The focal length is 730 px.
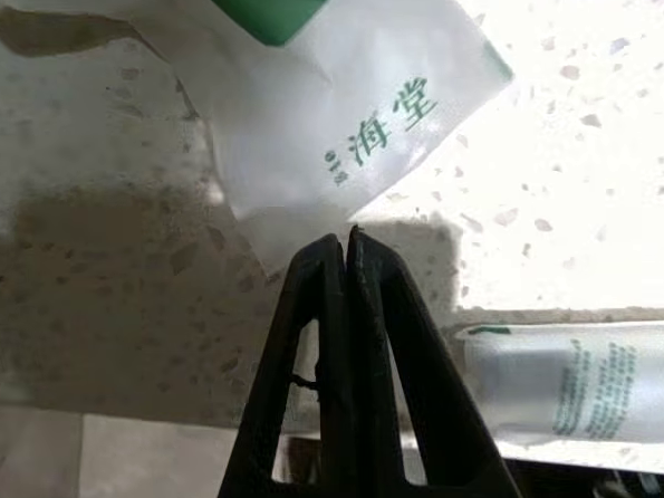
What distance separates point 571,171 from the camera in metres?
0.170

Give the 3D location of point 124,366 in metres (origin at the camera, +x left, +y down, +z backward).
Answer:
(0.050, 0.028, -0.171)

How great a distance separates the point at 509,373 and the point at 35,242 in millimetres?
111

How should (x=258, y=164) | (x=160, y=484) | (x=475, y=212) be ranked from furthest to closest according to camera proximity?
(x=160, y=484), (x=475, y=212), (x=258, y=164)

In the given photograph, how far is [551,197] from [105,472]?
1.231 m

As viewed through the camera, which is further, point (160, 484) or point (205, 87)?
point (160, 484)

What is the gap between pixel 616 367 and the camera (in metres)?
0.168

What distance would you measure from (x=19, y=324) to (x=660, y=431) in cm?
15.5

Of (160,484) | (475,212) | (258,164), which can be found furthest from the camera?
(160,484)

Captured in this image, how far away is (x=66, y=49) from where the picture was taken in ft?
0.493

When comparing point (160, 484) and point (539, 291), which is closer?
point (539, 291)

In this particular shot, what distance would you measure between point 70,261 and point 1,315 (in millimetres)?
22

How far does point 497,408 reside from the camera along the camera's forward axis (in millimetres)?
167

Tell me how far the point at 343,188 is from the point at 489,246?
48 millimetres

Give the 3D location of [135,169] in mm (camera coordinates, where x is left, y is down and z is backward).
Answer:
(43, -17, -159)

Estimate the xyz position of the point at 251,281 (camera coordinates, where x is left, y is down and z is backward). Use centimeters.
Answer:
(1.9, 0.8, -16.9)

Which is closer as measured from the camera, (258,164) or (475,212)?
(258,164)

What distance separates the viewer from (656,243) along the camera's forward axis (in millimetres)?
177

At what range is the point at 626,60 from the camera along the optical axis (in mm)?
165

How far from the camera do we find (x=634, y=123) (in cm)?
16.9

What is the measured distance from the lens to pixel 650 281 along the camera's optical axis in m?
0.180

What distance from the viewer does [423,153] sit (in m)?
0.146

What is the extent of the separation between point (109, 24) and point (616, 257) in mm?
126
